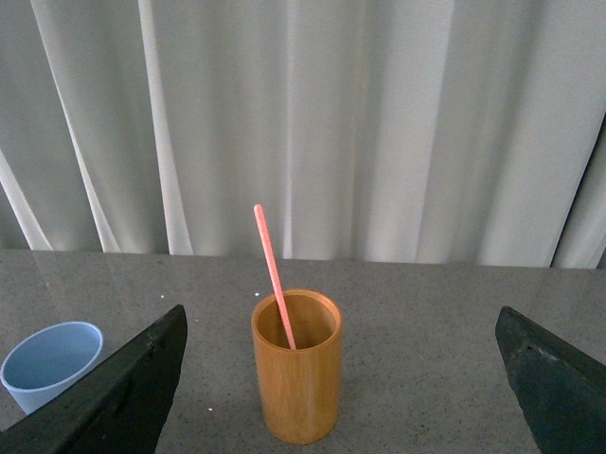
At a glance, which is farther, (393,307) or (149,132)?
(149,132)

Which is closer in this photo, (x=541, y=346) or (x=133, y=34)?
(x=541, y=346)

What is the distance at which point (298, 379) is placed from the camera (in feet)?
1.050

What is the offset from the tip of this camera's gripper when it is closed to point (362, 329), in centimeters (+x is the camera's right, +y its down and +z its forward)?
(7.1, 10.9, 40.7)

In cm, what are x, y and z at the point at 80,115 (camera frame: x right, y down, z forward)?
(-31.4, -16.4, 52.8)

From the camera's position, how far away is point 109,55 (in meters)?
0.518

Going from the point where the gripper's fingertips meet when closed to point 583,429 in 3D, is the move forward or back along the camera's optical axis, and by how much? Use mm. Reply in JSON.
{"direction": "back", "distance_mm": 28}

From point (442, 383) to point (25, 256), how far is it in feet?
2.333

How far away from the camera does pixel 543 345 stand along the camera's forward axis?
82 millimetres

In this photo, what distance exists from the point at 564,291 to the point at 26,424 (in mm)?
689

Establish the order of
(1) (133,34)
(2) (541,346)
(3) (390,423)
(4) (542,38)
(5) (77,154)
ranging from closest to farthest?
(2) (541,346)
(3) (390,423)
(4) (542,38)
(1) (133,34)
(5) (77,154)

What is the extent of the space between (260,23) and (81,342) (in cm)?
43.7

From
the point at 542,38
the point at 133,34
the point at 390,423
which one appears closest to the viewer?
the point at 390,423

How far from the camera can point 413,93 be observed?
1.656 ft

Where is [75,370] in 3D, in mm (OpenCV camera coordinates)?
(-233, 141, 380)

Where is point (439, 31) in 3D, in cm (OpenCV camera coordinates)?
(16.7, -24.6, 45.8)

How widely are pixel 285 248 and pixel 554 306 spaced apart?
42.3 centimetres

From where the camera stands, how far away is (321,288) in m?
0.585

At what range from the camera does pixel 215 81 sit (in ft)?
1.713

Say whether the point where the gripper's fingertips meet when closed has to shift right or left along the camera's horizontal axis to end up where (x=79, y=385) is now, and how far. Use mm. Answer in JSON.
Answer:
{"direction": "left", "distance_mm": 50}

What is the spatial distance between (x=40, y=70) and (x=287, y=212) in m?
0.412

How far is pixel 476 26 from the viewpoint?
462mm

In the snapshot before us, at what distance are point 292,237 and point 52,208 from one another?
1.369 ft

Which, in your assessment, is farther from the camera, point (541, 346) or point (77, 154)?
point (77, 154)

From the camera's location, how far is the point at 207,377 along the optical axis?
0.440m

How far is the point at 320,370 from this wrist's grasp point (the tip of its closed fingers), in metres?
0.242

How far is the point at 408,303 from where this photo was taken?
555 mm
